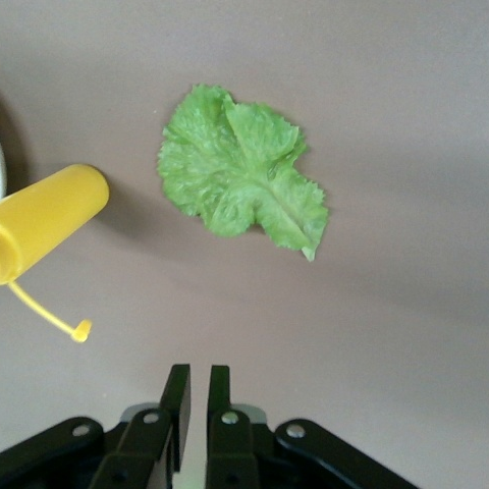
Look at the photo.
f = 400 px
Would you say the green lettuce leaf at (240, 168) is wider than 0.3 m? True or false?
False
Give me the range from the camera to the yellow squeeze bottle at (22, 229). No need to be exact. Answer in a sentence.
The yellow squeeze bottle at (22, 229) appears at a camera distance of 24 cm.
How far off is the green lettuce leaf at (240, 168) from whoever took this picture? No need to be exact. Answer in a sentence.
The green lettuce leaf at (240, 168) has a depth from the camera of 32 cm.
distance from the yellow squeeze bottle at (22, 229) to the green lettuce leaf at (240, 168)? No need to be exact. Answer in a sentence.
The distance of the yellow squeeze bottle at (22, 229) from the green lettuce leaf at (240, 168) is about 17 cm.
